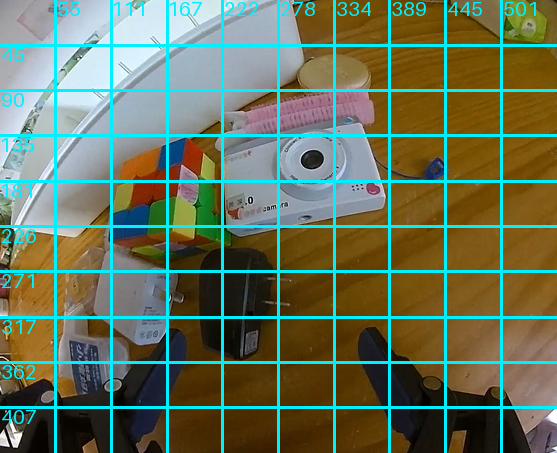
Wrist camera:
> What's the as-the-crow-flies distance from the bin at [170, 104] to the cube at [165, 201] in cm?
8.4 cm
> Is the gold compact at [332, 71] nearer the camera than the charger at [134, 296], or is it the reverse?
The charger
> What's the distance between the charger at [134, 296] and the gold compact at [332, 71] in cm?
20.4 cm
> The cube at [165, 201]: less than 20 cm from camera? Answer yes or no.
Yes
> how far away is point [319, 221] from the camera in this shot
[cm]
14.9 cm
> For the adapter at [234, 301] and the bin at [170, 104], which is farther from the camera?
The bin
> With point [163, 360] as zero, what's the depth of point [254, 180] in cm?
6.5 cm
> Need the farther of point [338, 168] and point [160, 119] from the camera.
Point [160, 119]
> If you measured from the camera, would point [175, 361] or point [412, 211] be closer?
Point [175, 361]
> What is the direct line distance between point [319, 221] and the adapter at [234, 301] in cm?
6.7 cm
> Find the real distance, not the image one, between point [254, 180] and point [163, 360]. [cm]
10.5 cm
